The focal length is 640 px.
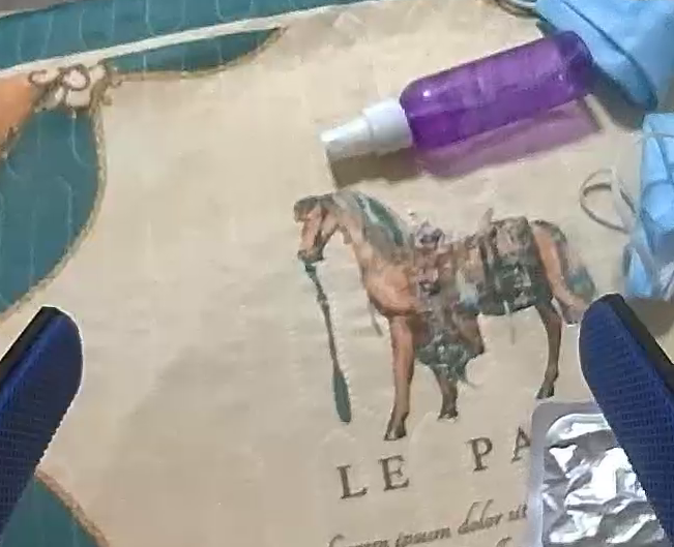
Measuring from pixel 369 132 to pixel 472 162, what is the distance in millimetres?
49

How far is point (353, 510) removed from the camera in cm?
22.7

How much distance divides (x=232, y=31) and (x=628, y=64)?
0.633 ft

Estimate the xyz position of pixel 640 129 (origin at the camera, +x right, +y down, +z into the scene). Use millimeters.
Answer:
(144, -62, 273)

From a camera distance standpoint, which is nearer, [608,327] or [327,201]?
[608,327]

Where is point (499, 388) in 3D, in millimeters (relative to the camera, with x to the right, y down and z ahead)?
(62, 46, 240)

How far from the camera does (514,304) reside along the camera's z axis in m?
0.251

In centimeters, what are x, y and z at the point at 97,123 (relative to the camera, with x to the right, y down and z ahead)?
(-11.7, -7.0, 29.0)

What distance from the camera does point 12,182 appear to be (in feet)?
0.924

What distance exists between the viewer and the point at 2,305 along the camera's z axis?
0.260 meters

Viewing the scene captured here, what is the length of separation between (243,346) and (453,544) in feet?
0.367

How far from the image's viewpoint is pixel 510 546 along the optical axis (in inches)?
8.50

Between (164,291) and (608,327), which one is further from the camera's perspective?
(164,291)

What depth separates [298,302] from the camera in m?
0.258

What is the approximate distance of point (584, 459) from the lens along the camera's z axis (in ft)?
0.736

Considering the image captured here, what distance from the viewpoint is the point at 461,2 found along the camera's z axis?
0.298m

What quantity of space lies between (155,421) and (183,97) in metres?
0.152

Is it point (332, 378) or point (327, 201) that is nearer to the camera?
point (332, 378)

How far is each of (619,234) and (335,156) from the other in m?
0.128

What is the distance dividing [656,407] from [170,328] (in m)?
0.204

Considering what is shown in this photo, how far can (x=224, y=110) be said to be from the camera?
0.289 m

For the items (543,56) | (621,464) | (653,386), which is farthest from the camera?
(543,56)

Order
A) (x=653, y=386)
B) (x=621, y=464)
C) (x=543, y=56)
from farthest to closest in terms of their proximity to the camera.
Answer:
(x=543, y=56)
(x=621, y=464)
(x=653, y=386)
